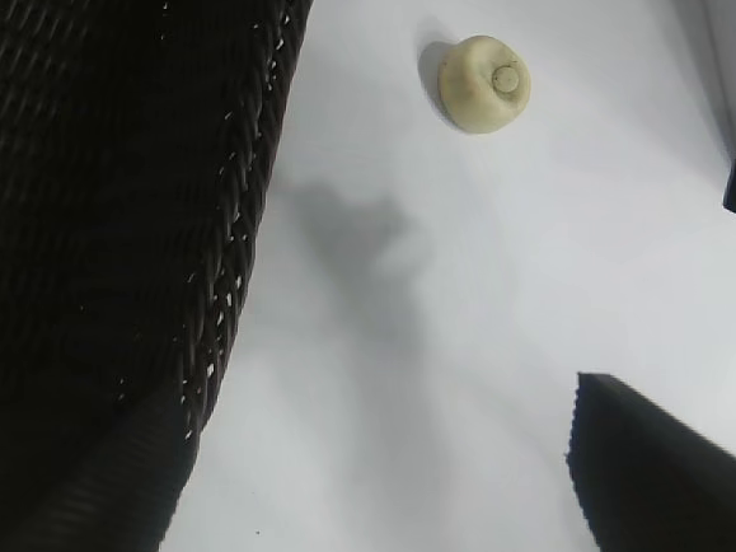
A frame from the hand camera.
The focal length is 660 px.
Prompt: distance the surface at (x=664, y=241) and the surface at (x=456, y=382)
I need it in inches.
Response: 12.5

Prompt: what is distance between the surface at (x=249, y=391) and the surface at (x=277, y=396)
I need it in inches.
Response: 0.7

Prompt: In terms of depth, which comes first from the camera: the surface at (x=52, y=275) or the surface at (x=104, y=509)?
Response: surface at (x=104, y=509)

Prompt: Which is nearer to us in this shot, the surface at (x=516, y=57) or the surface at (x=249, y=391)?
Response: surface at (x=249, y=391)

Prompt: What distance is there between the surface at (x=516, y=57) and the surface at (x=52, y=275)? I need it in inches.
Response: 14.2

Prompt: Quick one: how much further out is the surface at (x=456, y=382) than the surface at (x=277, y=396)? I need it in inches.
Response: 3.2

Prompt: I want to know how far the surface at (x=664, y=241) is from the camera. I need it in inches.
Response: 25.5

